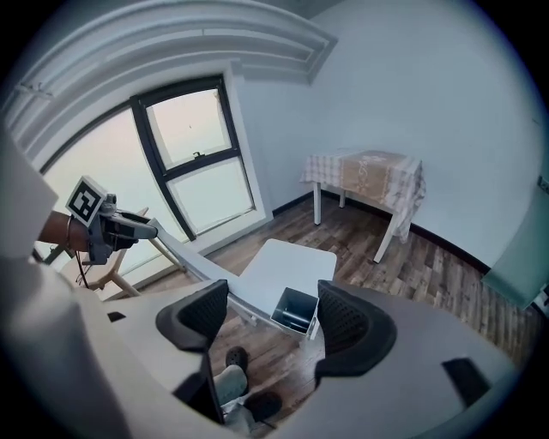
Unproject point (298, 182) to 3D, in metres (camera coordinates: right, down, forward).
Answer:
(0.352, -0.476, 1.725)

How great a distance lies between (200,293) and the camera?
6.2cm

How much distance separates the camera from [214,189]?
145.5cm

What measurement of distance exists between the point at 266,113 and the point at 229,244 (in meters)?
1.47

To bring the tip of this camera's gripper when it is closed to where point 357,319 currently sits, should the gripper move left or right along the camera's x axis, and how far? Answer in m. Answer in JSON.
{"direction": "right", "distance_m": 0.046}

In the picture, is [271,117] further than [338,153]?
Yes

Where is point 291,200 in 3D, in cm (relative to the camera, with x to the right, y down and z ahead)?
(25.1, -23.4, 178.8)

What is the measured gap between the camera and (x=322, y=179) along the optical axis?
104.1 centimetres

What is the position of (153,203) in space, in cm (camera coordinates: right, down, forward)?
(-127.1, -14.2, 108.8)

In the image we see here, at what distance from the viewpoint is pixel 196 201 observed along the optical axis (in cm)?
138.1

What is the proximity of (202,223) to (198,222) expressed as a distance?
0.06 metres

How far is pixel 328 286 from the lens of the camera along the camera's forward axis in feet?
0.24

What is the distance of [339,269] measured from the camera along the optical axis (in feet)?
3.07

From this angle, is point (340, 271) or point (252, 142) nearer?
point (340, 271)

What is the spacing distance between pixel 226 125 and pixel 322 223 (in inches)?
60.29

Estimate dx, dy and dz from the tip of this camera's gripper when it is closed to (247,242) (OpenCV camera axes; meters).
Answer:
(-0.276, 0.226, 1.301)

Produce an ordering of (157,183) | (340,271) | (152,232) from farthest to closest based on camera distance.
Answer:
(157,183), (340,271), (152,232)

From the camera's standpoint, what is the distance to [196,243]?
1.41 meters

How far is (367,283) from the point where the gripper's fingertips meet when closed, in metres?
1.07

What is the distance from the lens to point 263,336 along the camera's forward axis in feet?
2.10

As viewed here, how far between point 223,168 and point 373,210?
6.131 feet

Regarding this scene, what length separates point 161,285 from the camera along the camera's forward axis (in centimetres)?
100.8

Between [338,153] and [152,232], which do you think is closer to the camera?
[152,232]

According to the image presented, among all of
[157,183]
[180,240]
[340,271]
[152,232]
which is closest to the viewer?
[152,232]

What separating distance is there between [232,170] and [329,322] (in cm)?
164.0

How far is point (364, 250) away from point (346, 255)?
7.61 inches

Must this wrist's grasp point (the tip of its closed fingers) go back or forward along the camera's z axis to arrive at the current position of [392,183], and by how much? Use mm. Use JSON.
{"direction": "forward", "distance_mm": 464}
